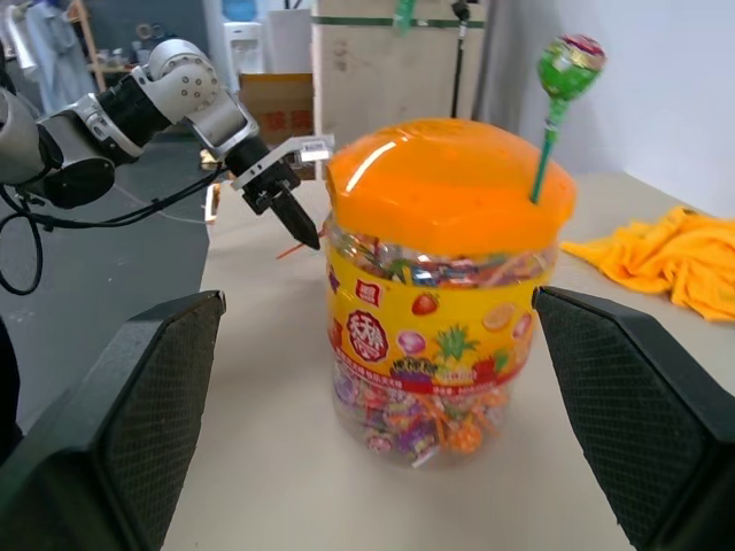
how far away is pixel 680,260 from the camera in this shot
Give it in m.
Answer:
0.512 m from the camera.
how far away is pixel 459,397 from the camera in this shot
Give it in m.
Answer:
0.274 m from the camera.
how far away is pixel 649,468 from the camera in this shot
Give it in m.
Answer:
0.065 m from the camera.
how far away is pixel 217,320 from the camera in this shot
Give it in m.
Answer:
0.096 m from the camera.
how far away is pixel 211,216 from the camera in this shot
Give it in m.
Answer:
0.634 m from the camera.
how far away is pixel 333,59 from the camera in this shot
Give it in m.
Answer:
1.078 m from the camera.
